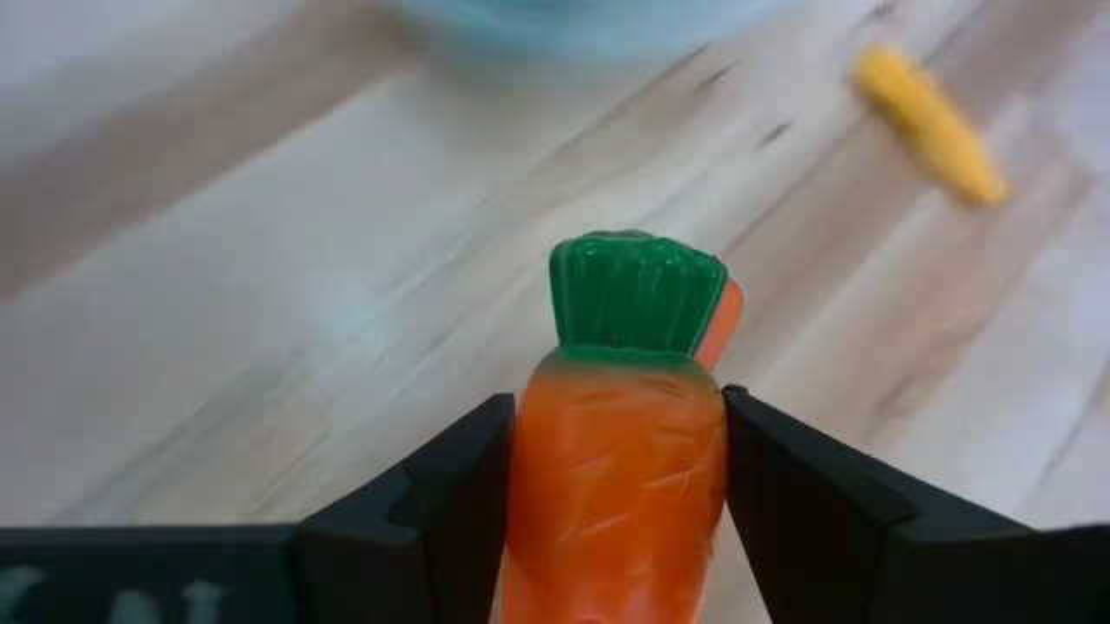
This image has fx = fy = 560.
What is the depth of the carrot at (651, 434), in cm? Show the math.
Actual size ≈ 3.4 cm
Endpoints: (517, 422), (725, 442)
Apparent size = √((725 - 517)² + (442 - 422)²) = 209 px
Depth = focal length · actual size / apparent size = 560 · 3.4 / 209 = 9.1 cm
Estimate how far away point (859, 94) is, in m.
0.194
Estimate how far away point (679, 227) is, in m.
0.165
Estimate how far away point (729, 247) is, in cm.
16.8
